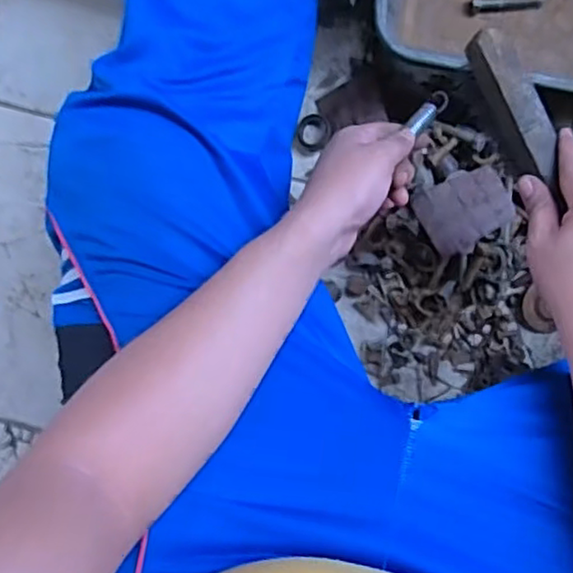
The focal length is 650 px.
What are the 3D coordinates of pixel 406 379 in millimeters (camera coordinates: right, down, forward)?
(154, 119, 793)

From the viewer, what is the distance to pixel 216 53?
0.557m

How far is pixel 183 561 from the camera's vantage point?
18.05 inches

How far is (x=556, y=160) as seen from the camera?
0.517m

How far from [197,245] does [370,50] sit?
40.3 cm

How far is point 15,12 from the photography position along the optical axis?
89.0 cm

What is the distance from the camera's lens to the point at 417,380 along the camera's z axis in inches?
31.13

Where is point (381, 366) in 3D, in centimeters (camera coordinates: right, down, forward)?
(12.3, 10.4, 79.7)

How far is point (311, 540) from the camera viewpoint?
0.458 metres

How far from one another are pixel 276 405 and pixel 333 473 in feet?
0.219

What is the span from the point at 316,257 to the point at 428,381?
1.195 ft

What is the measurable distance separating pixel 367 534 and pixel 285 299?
0.603ft

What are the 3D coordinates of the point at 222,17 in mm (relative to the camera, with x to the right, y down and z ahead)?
(-47, -214, 562)

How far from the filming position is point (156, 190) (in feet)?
1.710

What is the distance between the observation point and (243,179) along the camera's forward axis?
550 millimetres

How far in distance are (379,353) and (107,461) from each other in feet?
1.463

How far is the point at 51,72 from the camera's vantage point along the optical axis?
89.1cm
